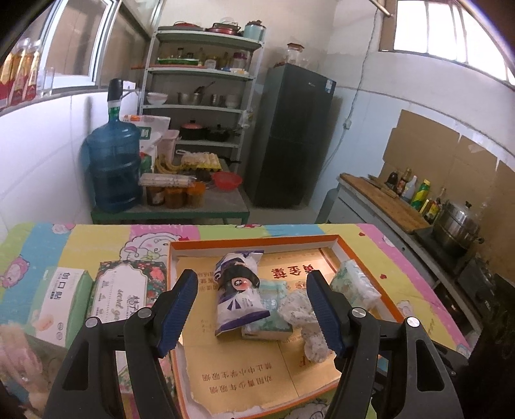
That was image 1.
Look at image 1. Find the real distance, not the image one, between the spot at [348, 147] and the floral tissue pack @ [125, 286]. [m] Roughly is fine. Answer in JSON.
{"estimate_m": 2.02}
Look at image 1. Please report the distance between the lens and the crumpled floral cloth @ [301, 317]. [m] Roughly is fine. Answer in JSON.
{"estimate_m": 0.16}
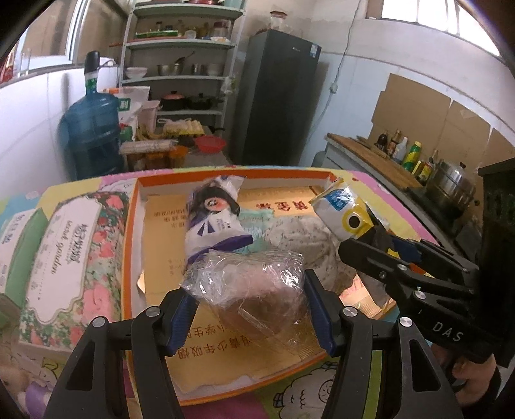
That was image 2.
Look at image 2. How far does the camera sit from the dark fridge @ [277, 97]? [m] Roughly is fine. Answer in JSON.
{"estimate_m": 1.56}
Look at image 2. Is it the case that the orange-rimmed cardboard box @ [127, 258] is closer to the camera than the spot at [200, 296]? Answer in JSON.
{"estimate": false}
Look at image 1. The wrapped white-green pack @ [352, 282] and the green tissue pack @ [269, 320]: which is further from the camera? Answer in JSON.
{"estimate": "wrapped white-green pack"}
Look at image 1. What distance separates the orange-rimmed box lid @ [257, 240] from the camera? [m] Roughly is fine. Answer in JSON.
{"estimate_m": 0.30}
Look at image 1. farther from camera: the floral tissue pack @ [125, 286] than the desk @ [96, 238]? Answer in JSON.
{"estimate": false}
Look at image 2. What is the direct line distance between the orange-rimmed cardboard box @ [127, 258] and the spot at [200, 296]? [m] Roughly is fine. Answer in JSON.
{"estimate_m": 0.09}
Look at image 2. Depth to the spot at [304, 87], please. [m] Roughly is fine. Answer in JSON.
{"estimate_m": 1.55}
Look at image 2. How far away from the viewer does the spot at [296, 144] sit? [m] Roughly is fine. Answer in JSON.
{"estimate_m": 2.04}
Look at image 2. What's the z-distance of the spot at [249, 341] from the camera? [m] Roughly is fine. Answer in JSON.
{"estimate_m": 0.13}
